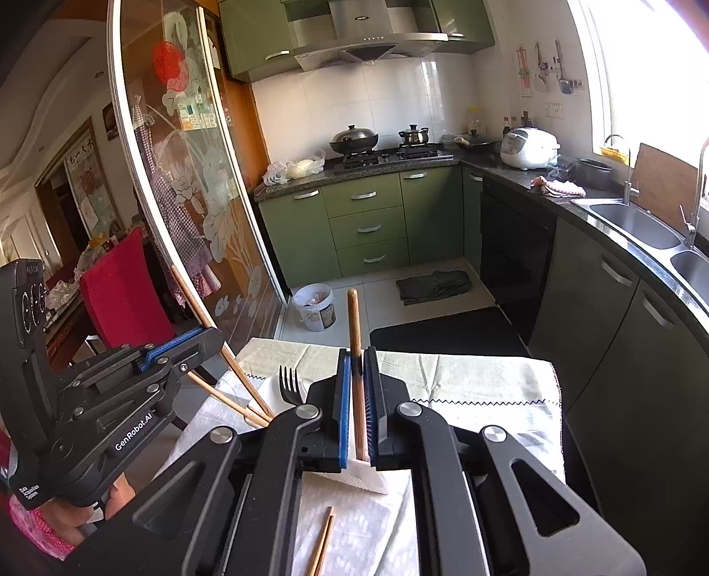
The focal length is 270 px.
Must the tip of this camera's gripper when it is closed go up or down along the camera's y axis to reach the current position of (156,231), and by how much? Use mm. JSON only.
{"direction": "up", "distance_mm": 227}

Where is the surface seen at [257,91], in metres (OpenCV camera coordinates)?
(-0.708, -1.498, 1.535)

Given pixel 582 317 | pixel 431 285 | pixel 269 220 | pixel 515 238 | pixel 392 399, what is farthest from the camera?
pixel 431 285

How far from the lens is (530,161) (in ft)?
3.236

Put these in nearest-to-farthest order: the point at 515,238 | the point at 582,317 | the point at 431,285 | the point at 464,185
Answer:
the point at 582,317 → the point at 515,238 → the point at 464,185 → the point at 431,285

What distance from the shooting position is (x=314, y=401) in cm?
8.9

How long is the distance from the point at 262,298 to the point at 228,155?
33.09 inches

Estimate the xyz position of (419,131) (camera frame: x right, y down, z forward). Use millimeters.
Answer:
(442, -1056, 1528)

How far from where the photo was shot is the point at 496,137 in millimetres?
1498

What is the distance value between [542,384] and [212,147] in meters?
1.492

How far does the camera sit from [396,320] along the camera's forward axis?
1568 millimetres

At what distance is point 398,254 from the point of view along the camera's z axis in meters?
1.785

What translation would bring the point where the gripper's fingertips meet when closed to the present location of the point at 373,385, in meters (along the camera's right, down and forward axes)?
(0.006, -0.004, -0.039)

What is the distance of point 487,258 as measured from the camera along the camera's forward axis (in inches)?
55.23

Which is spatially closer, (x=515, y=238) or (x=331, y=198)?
(x=515, y=238)

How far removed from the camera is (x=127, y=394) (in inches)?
3.63

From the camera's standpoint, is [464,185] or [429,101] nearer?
[464,185]

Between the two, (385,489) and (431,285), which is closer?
(385,489)

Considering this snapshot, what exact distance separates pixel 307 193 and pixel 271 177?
1.121ft

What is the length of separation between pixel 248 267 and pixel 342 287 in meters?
0.728

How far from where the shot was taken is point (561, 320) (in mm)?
783

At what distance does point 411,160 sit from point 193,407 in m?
1.907

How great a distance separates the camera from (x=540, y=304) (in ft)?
3.042

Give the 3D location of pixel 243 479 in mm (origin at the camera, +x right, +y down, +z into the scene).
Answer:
(-33, 56, 63)

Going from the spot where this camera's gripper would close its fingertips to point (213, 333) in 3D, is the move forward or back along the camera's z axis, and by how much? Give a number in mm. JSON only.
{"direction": "forward", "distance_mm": 32}

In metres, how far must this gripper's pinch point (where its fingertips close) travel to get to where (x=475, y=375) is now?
0.331

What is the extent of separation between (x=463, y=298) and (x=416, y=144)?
1.048 meters
